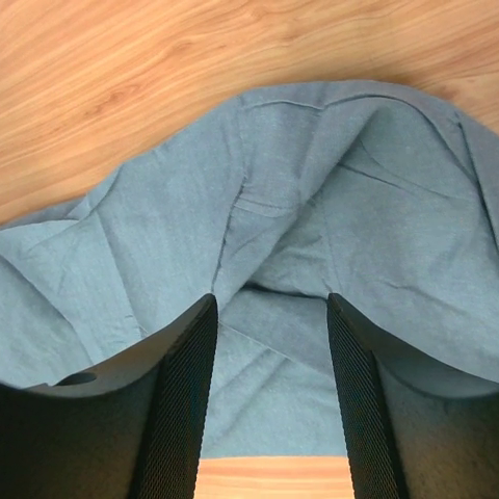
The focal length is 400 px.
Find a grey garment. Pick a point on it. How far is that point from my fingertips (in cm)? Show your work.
Where the fingertips would meet: pixel (272, 303), depth ≈ 14.9 cm
Grey garment: pixel (364, 191), depth ≈ 22.0 cm
Forward = object depth - fingertip depth = 22.0 - 14.9 = 7.1 cm
Right of the fingertips ≈ 5.0 cm
Down from the fingertips ≈ -5.1 cm
Distance = sqrt(forward^2 + right^2 + down^2) = sqrt(7.1^2 + 5.0^2 + (-5.1)^2) = 10.1 cm
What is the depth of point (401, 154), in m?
0.205
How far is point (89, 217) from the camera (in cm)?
29.9
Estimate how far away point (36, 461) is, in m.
0.045
